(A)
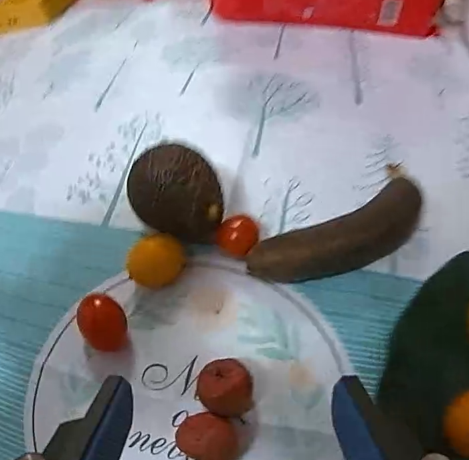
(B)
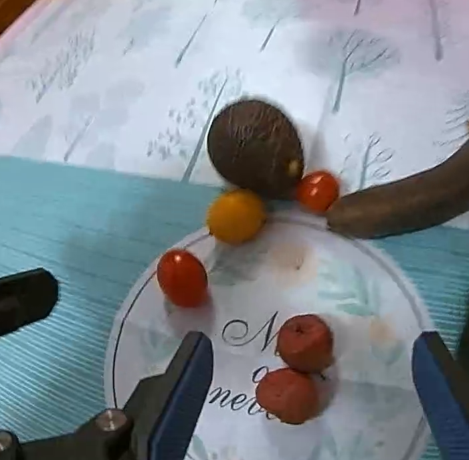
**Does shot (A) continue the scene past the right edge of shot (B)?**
yes

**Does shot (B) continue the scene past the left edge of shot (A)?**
yes

